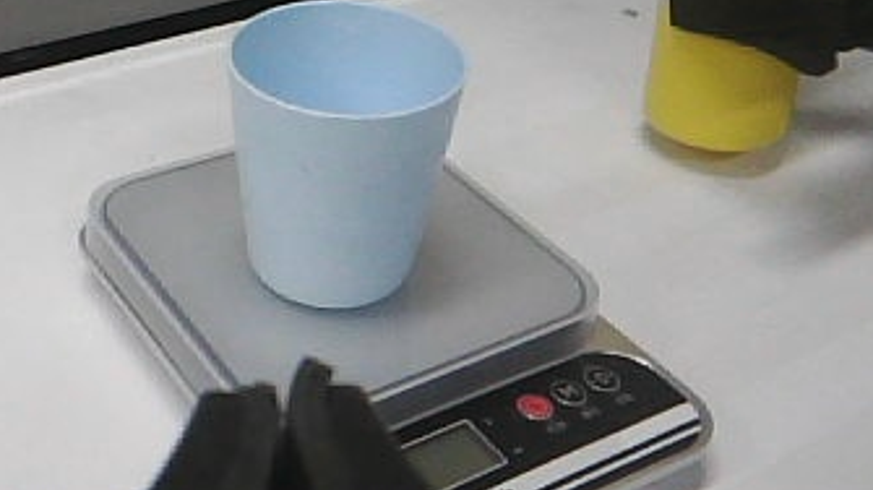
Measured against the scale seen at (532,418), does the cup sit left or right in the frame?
left

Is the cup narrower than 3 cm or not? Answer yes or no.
No

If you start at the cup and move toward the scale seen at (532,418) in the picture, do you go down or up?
down

